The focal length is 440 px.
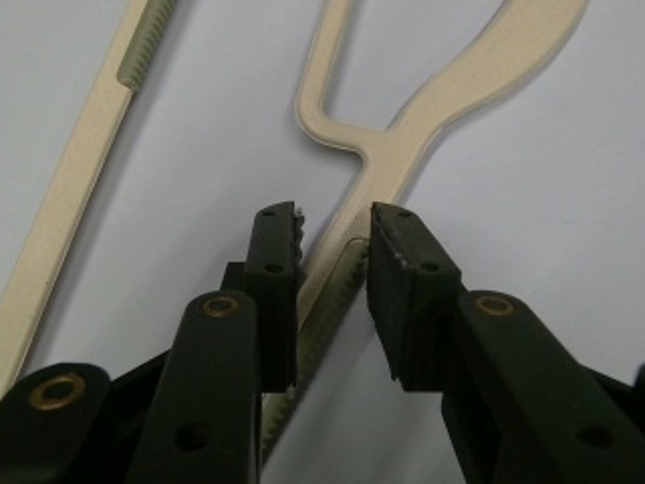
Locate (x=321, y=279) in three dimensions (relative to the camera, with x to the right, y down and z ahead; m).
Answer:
(0.000, 0.008, 0.096)

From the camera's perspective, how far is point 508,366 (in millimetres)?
60

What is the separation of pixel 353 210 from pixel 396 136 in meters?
0.02

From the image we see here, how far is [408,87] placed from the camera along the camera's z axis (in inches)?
4.16

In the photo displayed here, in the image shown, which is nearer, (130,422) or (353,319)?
(130,422)

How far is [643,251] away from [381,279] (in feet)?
0.22

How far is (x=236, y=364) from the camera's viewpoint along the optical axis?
0.200ft

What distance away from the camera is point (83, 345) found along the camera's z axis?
0.312ft

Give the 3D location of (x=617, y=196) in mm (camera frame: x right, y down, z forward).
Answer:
(72, -11, 109)

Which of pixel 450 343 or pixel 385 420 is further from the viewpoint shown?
pixel 385 420

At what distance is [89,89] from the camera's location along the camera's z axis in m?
0.12

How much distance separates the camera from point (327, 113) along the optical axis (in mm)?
104

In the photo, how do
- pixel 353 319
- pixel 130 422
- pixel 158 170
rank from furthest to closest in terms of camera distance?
pixel 158 170 > pixel 353 319 > pixel 130 422

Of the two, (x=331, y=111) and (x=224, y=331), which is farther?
(x=331, y=111)

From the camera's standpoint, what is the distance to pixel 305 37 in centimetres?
12.0

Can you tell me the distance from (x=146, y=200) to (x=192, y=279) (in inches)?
1.17

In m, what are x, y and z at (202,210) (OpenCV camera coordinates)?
(-0.028, -0.007, 0.100)

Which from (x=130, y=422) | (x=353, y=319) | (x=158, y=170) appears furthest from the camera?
(x=158, y=170)

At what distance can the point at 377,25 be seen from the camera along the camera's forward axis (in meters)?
0.12

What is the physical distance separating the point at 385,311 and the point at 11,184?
0.10m

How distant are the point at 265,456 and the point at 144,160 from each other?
0.268 feet

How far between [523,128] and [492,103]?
1.6cm

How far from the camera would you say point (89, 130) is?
0.383 feet
